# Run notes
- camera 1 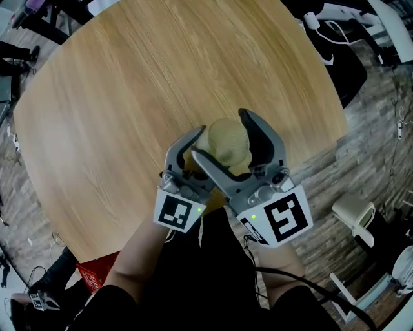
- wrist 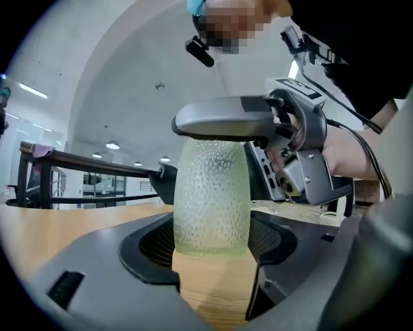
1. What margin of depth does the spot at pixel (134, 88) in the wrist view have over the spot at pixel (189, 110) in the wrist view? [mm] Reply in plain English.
The spot at pixel (134, 88) in the wrist view is 1744 millimeters farther back.
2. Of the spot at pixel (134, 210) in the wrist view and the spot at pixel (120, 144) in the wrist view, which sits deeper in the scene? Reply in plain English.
I think the spot at pixel (120, 144) in the wrist view.
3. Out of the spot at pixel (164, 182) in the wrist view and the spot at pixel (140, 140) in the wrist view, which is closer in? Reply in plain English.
That would be the spot at pixel (164, 182) in the wrist view.
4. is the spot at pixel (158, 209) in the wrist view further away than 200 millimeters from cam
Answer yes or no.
Yes.
